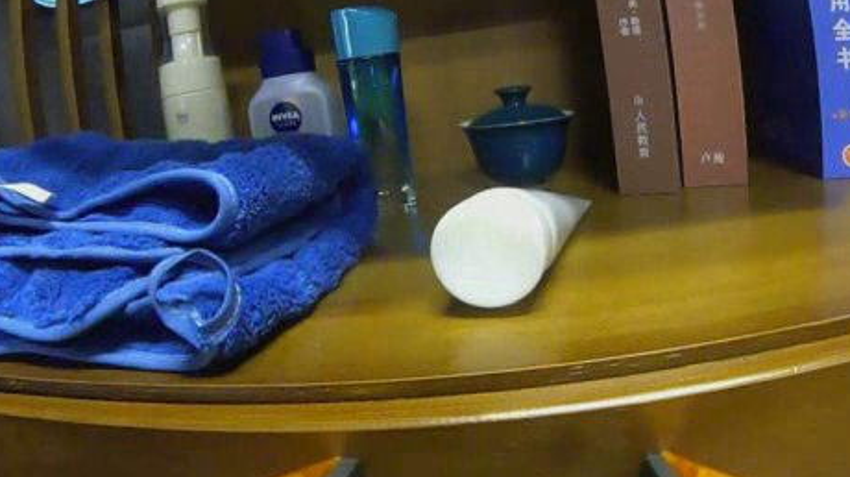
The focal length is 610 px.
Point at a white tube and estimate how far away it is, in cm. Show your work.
Pixel: (503, 243)
Edge pixels: (453, 206), (549, 269)
Size in pixels = √((549 − 453)² + (269 − 206)²) = 115 px
True size ≈ 3.7 cm
Depth = focal length × true size / size in pixels = 610 × 3.7 / 115 = 19.6 cm
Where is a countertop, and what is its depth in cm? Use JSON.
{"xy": [788, 265], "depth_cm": 19.1}
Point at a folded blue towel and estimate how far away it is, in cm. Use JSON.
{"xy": [141, 248], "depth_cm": 18.1}
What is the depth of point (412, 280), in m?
0.234
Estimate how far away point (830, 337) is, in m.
0.144
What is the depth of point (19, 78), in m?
0.281
